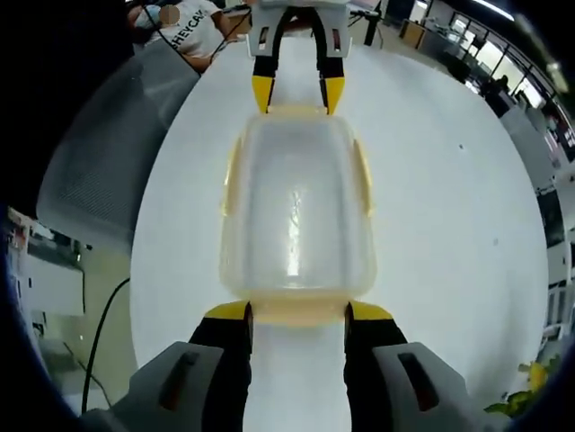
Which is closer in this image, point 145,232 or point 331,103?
point 331,103

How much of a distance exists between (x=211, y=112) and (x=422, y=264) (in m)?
0.408

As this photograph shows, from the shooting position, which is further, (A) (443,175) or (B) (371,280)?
(A) (443,175)

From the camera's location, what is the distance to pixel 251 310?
3.97 inches

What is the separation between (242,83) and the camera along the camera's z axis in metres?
0.310

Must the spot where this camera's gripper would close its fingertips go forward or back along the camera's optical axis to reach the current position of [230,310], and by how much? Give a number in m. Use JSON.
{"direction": "back", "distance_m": 0.037}

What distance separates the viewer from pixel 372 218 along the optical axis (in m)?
0.217

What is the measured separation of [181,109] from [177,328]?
385 mm

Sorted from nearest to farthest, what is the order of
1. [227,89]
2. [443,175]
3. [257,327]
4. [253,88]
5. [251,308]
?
[251,308], [253,88], [257,327], [443,175], [227,89]

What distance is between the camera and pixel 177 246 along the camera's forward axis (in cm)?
20.4

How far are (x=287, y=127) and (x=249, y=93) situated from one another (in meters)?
0.187

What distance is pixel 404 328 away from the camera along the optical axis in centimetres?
17.2

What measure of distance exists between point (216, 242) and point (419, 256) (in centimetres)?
24.9

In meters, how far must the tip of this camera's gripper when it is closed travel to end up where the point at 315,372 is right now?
0.118

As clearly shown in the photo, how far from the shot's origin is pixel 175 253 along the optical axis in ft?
0.659

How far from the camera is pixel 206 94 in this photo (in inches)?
11.92

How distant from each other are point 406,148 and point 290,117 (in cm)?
19.8

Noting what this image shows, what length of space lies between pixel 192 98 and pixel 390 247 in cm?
44.7

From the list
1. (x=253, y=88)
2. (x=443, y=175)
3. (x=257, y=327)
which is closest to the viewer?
(x=253, y=88)

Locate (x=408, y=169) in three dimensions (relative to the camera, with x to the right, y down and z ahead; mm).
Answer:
(171, -74, 243)

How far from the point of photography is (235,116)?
27.3 cm

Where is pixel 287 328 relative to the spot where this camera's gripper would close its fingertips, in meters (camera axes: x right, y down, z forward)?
(-0.018, 0.060, 0.049)

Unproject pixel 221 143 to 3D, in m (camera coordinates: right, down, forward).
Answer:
(-0.109, -0.113, 0.254)

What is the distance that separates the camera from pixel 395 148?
10.07 inches

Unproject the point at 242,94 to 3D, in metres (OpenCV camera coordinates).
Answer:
(-0.098, -0.234, 0.294)

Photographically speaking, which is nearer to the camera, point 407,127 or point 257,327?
point 257,327

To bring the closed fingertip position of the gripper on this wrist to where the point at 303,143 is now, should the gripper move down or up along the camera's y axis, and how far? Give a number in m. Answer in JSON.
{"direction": "up", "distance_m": 0.136}
